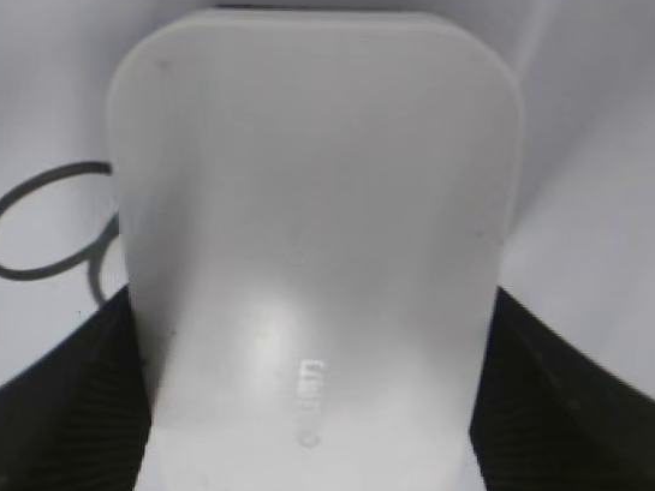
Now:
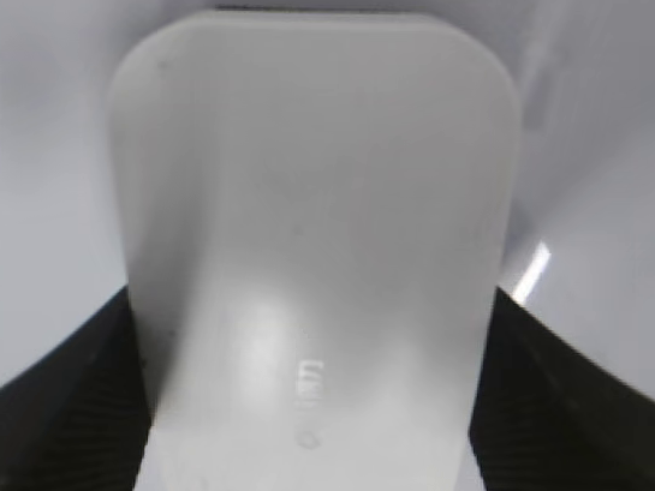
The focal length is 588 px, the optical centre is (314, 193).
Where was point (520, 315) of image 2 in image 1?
on the gripper
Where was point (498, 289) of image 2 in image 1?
on the gripper
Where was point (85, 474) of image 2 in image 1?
on the gripper
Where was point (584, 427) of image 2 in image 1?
on the gripper
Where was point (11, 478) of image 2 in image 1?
on the gripper
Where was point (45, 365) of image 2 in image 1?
on the gripper
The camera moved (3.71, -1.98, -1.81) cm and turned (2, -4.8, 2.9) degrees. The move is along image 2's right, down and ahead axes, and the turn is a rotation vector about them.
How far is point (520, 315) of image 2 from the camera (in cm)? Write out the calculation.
Match in image 1: it moves with the camera, so can't triangulate
Depth ≈ 9.9 cm
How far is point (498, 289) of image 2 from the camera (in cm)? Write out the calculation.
Match in image 1: it moves with the camera, so can't triangulate
Depth ≈ 10.8 cm
